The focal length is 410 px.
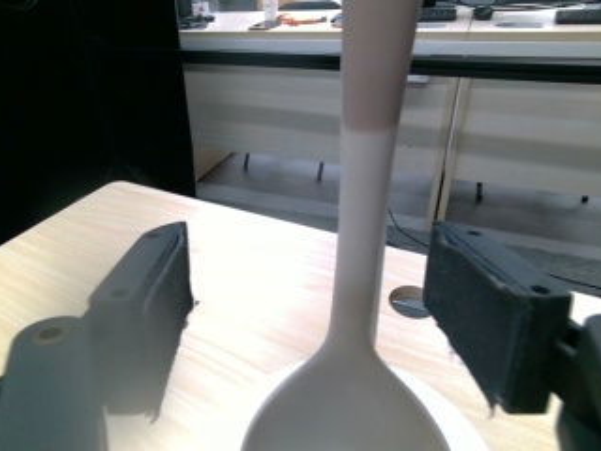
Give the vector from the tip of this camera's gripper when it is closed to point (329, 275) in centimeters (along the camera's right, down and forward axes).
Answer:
(3.3, 5.3, 37.6)

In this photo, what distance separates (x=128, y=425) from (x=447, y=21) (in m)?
1.585

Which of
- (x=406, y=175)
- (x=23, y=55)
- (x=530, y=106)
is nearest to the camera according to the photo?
(x=23, y=55)

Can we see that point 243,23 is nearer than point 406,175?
Yes

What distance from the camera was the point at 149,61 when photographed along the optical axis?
49.85 inches

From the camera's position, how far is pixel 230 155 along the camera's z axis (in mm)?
2382

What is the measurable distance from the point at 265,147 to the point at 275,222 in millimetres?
1248

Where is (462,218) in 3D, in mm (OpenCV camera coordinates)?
(695, -28, 1809)

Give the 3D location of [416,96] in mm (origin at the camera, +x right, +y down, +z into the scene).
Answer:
(402, -451, 1458)

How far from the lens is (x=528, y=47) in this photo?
1.200m

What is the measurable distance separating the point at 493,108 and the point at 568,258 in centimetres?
64.6

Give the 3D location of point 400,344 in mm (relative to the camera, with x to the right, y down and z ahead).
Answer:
(97, 116, 405)

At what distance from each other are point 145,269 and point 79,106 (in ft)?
5.206

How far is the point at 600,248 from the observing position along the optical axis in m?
1.612

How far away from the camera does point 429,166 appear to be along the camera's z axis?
1.582 meters

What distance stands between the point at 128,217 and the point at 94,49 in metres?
1.001

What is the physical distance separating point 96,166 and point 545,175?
5.330ft

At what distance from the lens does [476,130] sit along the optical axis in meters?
1.452

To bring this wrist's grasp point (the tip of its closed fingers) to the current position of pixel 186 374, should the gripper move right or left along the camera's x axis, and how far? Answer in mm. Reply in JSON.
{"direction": "left", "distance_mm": 108}

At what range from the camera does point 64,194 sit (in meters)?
1.412

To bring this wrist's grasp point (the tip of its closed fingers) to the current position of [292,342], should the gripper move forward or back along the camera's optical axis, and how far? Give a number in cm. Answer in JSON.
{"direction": "forward", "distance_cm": 29.4}

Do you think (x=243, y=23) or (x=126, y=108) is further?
(x=243, y=23)

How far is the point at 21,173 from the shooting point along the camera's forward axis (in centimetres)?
125.5

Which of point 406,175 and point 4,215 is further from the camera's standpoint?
point 406,175

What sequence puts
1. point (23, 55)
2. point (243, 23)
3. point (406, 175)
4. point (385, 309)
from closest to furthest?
1. point (385, 309)
2. point (23, 55)
3. point (243, 23)
4. point (406, 175)

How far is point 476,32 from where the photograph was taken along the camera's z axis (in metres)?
1.256

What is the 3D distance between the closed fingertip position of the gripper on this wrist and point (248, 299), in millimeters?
359
